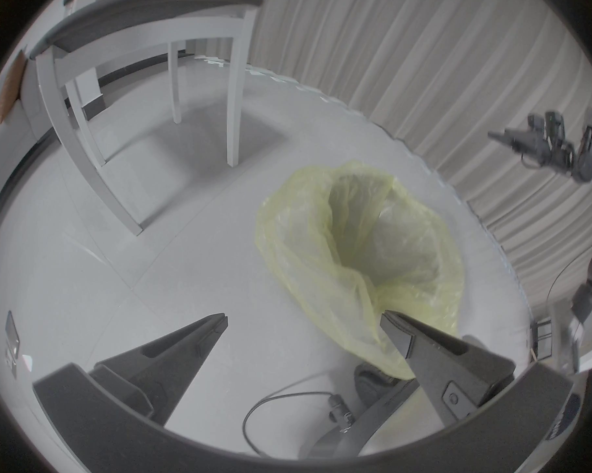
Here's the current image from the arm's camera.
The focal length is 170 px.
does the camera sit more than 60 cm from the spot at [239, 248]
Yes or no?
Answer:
No
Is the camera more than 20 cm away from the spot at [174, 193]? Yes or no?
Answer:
Yes
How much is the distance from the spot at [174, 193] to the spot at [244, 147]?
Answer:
29.1 cm
